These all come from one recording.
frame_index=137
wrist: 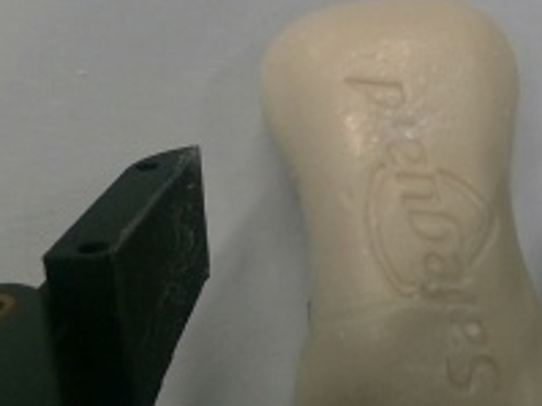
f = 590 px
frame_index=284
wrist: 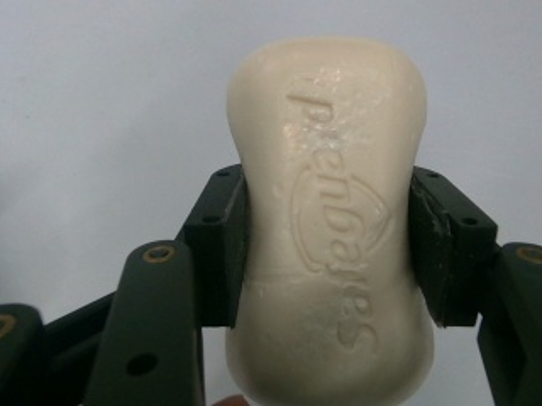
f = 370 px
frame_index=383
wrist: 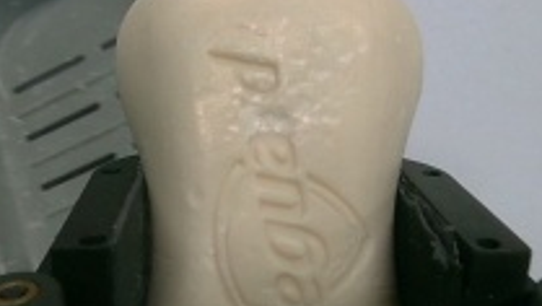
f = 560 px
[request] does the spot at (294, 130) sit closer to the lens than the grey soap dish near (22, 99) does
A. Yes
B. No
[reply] A
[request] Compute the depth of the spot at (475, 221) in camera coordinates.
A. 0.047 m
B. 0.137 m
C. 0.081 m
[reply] C
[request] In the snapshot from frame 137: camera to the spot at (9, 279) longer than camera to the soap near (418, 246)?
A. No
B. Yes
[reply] B
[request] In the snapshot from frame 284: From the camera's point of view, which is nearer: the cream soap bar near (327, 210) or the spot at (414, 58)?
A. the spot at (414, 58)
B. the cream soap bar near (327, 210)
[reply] B
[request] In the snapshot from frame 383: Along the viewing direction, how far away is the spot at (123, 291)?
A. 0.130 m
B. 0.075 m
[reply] B
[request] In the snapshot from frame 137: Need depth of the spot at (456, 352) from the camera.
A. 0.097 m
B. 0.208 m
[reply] A
